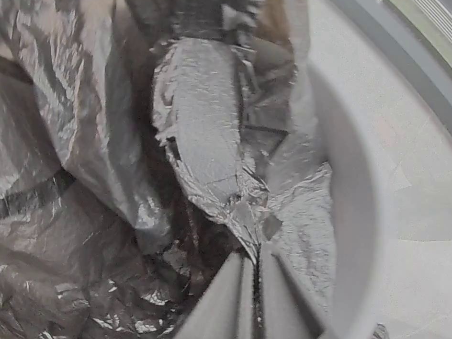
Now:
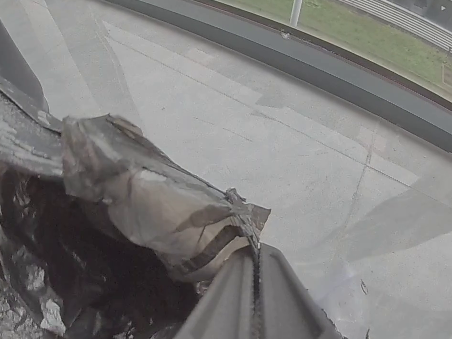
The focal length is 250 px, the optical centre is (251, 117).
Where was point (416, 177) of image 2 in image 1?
[444, 177]
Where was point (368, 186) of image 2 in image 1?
[406, 167]
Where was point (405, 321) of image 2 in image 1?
[396, 297]
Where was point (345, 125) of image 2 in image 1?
[403, 105]
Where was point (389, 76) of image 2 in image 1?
out of view
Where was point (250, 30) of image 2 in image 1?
out of view
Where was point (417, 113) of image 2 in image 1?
out of view
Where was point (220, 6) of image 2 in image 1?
out of view
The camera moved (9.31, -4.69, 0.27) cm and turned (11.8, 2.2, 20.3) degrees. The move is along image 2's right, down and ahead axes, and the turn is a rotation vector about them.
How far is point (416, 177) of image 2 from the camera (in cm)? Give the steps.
In image 1: (444, 177)
Lens distortion: too large to triangulate
Depth by eye ≈ 40.5 cm
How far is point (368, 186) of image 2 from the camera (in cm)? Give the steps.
In image 1: (406, 167)
Lens distortion: too large to triangulate
Depth by eye ≈ 39.2 cm
